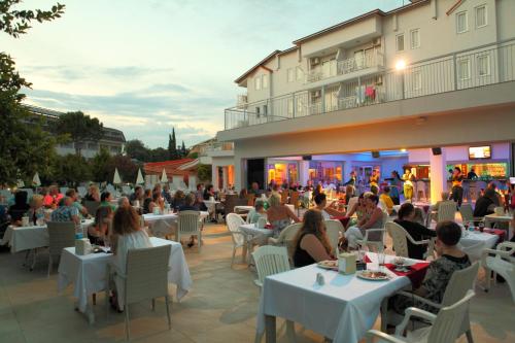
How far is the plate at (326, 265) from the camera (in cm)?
362.4
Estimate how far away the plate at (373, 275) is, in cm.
325.6
